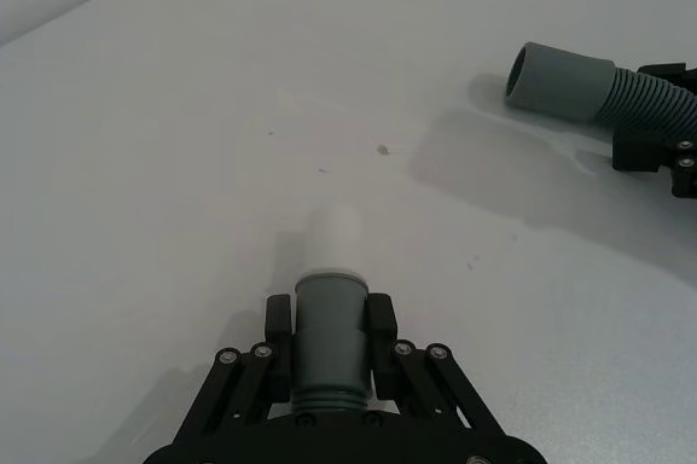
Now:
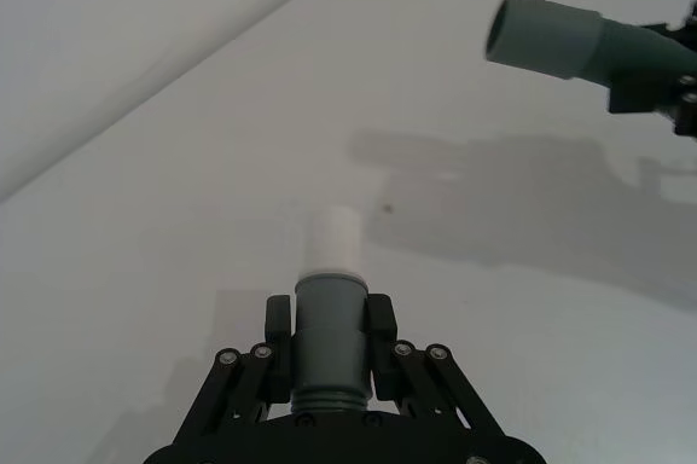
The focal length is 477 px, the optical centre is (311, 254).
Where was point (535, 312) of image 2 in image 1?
[540, 273]
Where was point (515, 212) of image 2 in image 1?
[517, 158]
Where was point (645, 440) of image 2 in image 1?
[661, 422]
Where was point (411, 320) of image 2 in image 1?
[398, 279]
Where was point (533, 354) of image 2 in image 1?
[538, 322]
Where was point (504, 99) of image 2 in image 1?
[504, 34]
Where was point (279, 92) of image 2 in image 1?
[244, 2]
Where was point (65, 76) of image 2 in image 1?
out of view
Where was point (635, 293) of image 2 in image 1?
[647, 255]
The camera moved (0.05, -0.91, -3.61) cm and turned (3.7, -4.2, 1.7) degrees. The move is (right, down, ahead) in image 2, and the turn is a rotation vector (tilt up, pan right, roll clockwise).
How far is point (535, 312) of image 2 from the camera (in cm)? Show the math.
Same point in image 1: (540, 273)
Lens distortion: small
With the camera's turn undone = (540, 273) rotated by (-3.7, 4.2, -1.7) degrees = (587, 298)
Parallax in x = 587 - 535 = 52 px
Pixels from centre = 587 - 311 = 276 px
Depth = (focal length * move right - pixels from centre * move ahead) / parallax = (477 * 0.05 - 276 * (-3.61)) / 52 = (23.85 - (-996.36)) / 52 = 1020.21 / 52 = 19.6 cm
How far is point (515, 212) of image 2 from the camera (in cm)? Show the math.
Same point in image 1: (517, 158)
Lens distortion: small
With the camera's turn undone = (517, 158) rotated by (-3.7, 4.2, -1.7) degrees = (555, 180)
Parallax in x = 555 - 515 = 40 px
Pixels from centre = 555 - 311 = 244 px
Depth = (focal length * move right - pixels from centre * move ahead) / parallax = (477 * 0.05 - 244 * (-3.61)) / 40 = (23.85 - (-880.84)) / 40 = 904.69 / 40 = 22.6 cm
